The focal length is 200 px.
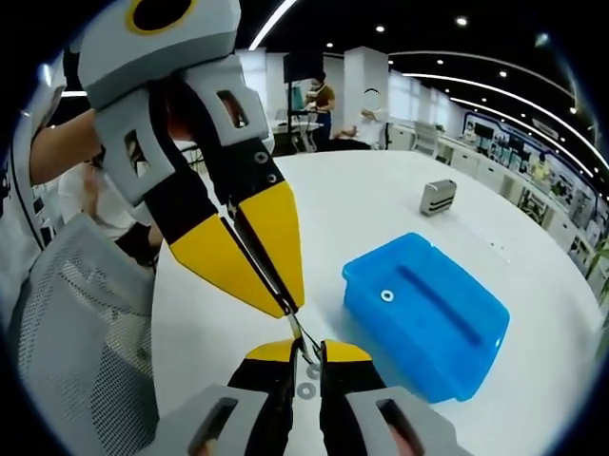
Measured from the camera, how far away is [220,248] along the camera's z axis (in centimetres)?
6.6

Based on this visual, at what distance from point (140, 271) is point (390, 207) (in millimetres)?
466

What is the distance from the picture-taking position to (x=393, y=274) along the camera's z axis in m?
0.237

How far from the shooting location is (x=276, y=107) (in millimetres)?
3791

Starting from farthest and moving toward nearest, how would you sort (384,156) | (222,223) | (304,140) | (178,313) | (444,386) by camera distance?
1. (304,140)
2. (384,156)
3. (178,313)
4. (444,386)
5. (222,223)

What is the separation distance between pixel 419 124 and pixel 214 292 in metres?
3.282

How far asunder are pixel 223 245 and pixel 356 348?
78 mm

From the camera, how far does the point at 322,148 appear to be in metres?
2.287

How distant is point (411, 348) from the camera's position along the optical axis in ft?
0.417

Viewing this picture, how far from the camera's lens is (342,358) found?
0.079 meters

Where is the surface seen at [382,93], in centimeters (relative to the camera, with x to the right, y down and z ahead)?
(170.6, -337.4, 338.5)

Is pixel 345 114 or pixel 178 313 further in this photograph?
pixel 345 114

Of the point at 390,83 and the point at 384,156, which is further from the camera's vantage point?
the point at 390,83

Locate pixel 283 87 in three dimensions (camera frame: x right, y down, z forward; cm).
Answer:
(-53.1, -352.1, 355.6)

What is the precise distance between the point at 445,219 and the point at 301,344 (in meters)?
0.412

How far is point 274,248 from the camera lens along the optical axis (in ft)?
0.248

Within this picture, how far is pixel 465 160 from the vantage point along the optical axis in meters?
1.828
